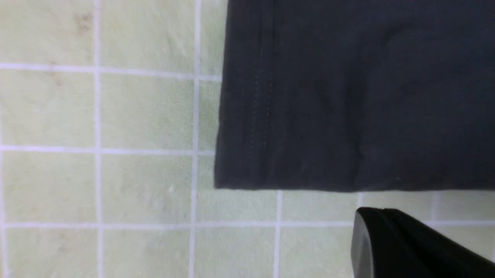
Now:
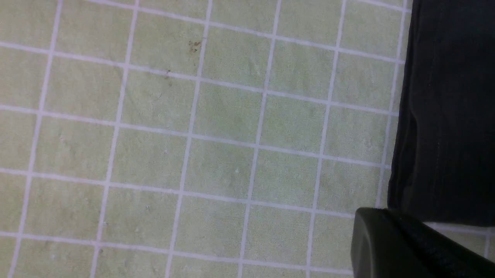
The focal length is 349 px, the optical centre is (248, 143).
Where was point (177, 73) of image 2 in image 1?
[65, 65]
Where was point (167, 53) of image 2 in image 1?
[46, 38]
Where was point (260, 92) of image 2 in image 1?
[191, 79]
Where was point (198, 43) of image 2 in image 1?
[88, 16]
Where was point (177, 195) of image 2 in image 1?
[95, 229]
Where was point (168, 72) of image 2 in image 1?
[52, 66]
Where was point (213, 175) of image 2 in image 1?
[140, 198]
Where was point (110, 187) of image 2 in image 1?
[8, 229]
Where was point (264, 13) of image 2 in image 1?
out of view
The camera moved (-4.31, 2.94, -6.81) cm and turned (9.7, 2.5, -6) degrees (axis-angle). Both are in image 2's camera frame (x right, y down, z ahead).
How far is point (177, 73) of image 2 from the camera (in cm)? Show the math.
Match in image 1: (65, 65)
Lens distortion: small
Without the rotation = (65, 65) rotated by (-9.7, -2.5, 6) degrees = (57, 105)
Shift in x = 57 - 177 = -120 px
Pixels from centre = 57 - 248 = -191 px
Depth = (focal length * move right - pixels from centre * move ahead) / shift = (349 * (-4.31) - (-191) * (-6.81)) / (-120) = (-1504.19 - 1300.71) / (-120) = -2804.9 / (-120) = 23.4 cm
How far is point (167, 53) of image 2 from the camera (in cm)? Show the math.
Match in image 1: (46, 38)
Lens distortion: small
Without the rotation = (46, 38) rotated by (-9.7, -2.5, 6) degrees = (43, 77)
Shift in x = 43 - 167 = -124 px
Pixels from centre = 43 - 248 = -205 px
Depth = (focal length * move right - pixels from centre * move ahead) / shift = (349 * (-4.31) - (-205) * (-6.81)) / (-124) = (-1504.19 - 1396.05) / (-124) = -2900.24 / (-124) = 23.4 cm
